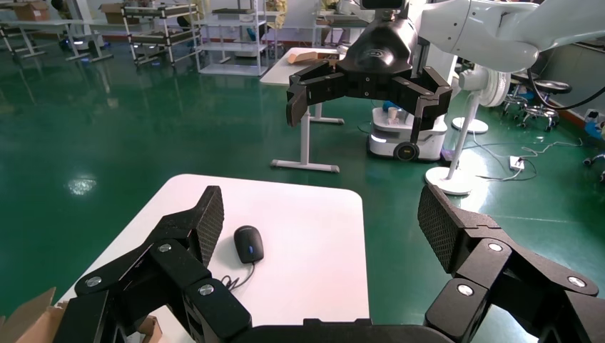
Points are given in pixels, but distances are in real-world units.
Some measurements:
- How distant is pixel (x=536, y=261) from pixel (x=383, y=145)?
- 2.534 m
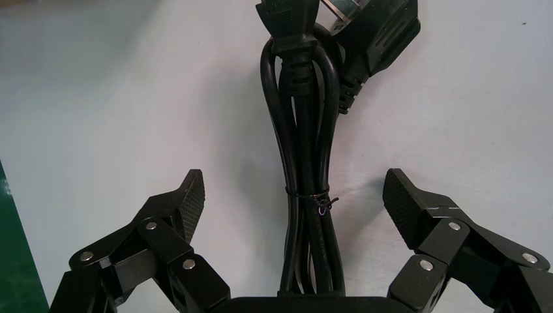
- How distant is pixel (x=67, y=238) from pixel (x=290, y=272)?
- 0.230 m
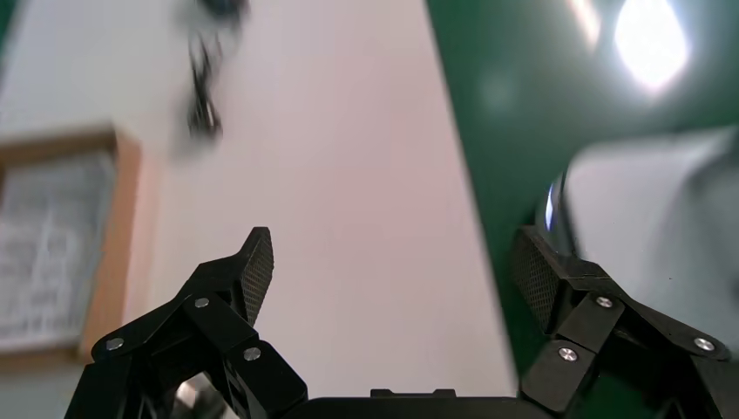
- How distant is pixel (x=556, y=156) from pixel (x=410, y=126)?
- 0.129 m
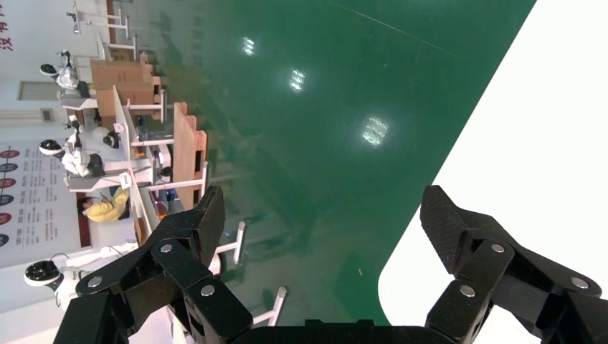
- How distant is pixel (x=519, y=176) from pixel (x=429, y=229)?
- 0.154 m
